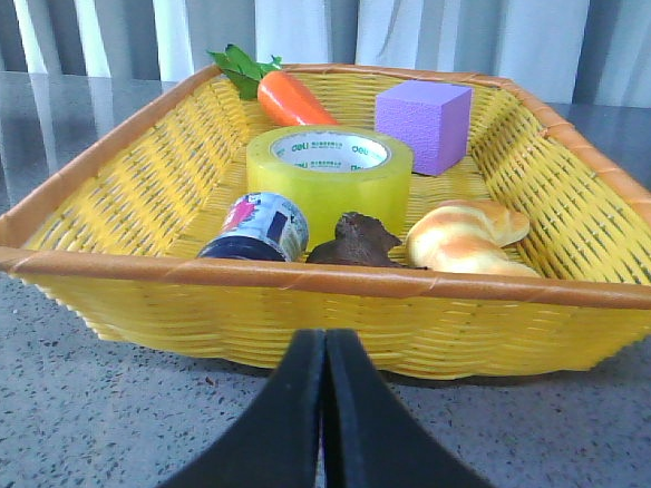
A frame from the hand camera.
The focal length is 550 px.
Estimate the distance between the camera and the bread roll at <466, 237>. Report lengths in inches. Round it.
11
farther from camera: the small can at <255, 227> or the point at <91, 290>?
small can at <255, 227>
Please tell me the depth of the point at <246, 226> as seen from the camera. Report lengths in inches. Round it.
10
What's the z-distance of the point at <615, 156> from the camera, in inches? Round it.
21
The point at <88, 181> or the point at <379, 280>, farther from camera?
point at <88, 181>
